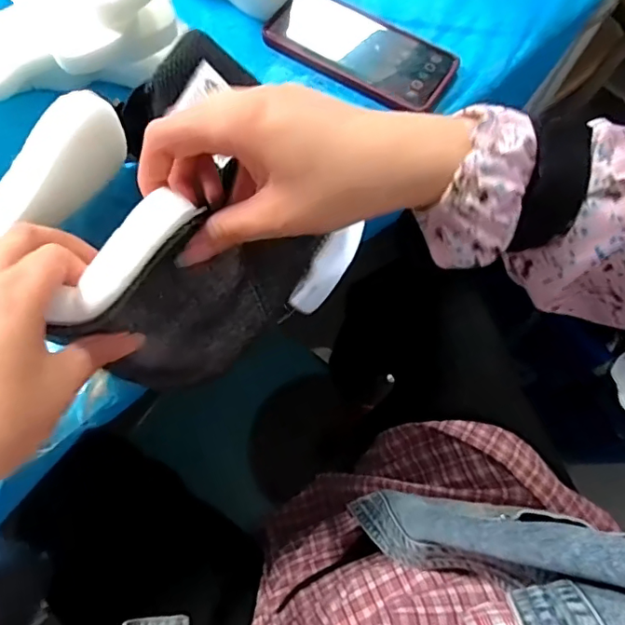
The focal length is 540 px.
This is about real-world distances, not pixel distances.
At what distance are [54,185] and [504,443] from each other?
0.431 metres

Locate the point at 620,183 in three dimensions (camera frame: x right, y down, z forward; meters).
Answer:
(0.123, -0.053, 0.234)

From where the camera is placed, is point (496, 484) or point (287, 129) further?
point (496, 484)

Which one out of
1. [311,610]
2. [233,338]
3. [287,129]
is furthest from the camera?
[311,610]

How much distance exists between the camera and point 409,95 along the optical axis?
46.9 cm

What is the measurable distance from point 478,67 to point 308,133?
333 millimetres

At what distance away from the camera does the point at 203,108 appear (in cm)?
23.4

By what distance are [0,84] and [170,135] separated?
248mm

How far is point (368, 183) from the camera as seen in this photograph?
9.43 inches

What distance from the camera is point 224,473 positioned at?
618 millimetres

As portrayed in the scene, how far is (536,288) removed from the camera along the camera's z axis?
0.289 m

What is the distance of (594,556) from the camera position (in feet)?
0.797

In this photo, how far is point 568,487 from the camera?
1.749 feet

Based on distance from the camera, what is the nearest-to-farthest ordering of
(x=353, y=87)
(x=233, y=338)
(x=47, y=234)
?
(x=47, y=234) < (x=233, y=338) < (x=353, y=87)

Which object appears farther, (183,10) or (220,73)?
(183,10)

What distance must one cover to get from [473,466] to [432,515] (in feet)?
0.578

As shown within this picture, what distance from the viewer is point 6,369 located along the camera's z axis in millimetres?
208

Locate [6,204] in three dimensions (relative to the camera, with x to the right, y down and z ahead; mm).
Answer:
(-157, -55, 262)

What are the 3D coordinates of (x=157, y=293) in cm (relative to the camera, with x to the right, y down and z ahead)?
(-8.1, -1.0, 27.6)

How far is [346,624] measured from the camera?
37.7cm

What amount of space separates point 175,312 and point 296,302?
0.116 meters

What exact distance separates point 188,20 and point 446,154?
359mm
